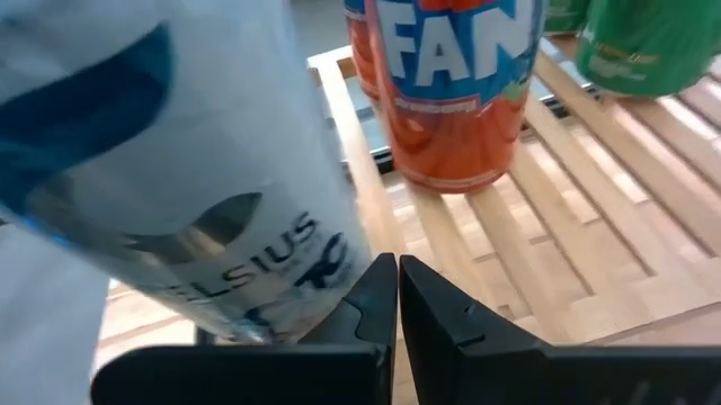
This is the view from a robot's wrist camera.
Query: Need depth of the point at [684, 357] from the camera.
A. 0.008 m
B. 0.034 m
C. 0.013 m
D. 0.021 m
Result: B
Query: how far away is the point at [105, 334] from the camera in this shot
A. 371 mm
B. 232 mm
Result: A
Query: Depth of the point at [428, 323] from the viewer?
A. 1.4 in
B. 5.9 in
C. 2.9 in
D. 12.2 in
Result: C
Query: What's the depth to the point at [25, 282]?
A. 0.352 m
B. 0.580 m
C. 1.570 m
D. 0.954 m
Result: C
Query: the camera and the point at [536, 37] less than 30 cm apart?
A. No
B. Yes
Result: B
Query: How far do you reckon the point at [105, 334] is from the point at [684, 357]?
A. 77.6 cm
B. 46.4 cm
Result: B
